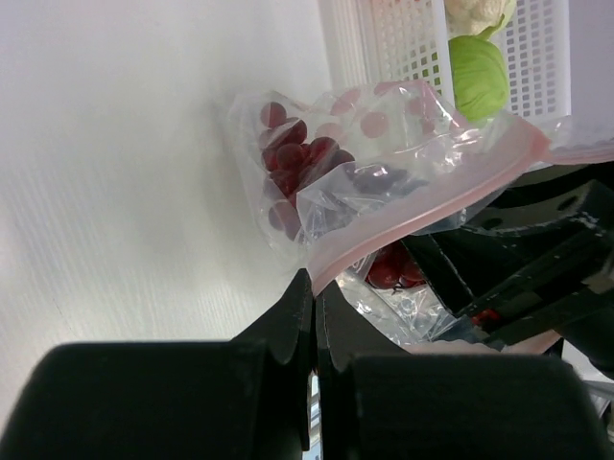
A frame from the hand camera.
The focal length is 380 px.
[INFO] camera-nearest of the white grid at (403, 39) and point (120, 205): point (120, 205)
[INFO] viewer distance to point (75, 409): 3 centimetres
[INFO] point (227, 323) camera depth: 32 centimetres
[INFO] camera-to-point (91, 255) distance: 25 centimetres
[INFO] point (299, 107) depth value: 34 centimetres
[INFO] sensor-to-point (172, 78) distance: 28 centimetres
[INFO] sensor-to-point (128, 93) distance: 26 centimetres
